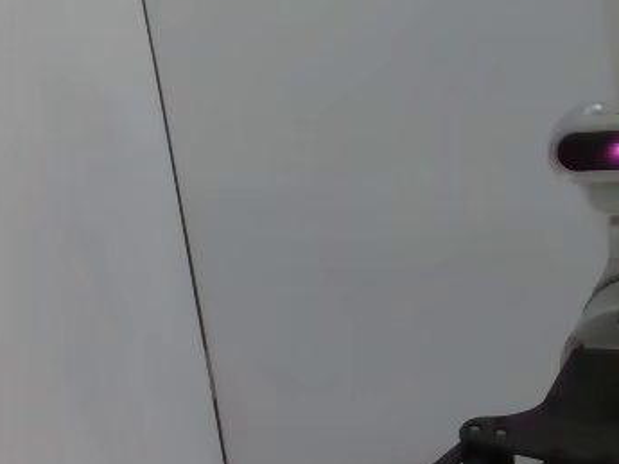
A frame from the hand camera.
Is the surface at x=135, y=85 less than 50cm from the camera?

No.

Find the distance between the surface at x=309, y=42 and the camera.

93.2cm.

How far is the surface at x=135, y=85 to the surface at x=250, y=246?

16.7cm.

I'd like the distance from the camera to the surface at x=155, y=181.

92.1cm.

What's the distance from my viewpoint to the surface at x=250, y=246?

95.1cm.

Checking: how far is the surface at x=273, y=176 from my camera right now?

94.4cm.

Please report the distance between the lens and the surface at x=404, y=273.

92.3cm.

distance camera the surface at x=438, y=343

92.0cm.

